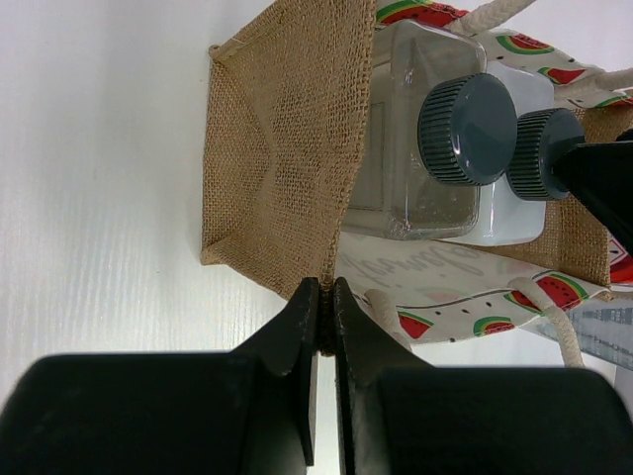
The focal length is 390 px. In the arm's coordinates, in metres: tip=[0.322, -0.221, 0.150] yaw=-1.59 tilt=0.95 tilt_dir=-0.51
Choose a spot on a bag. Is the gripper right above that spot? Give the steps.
Bag: at (282, 148)
Where the gripper would land: (275, 273)
Gap right in the image ≈ -0.001 m
Gap up in the image ≈ 0.057 m
Image right, in the arm's axes = (cos(yaw), sin(yaw)) = (cos(-1.59), sin(-1.59)) = (-0.019, -1.000)
Image up, in the arm's axes = (-sin(yaw), cos(yaw)) = (1.000, -0.019)
Move = gap right * image right + gap up * image up = -0.001 * (-0.019, -1.000) + 0.057 * (1.000, -0.019) = (0.057, 0.000) m
New position = tip + move = (0.322, -0.221) + (0.057, 0.000) = (0.379, -0.221) m
Distance to move = sqrt(0.057^2 + 0.000^2) = 0.057 m
Lined up (within 0.02 m)? 0.057 >= 0.02, so no
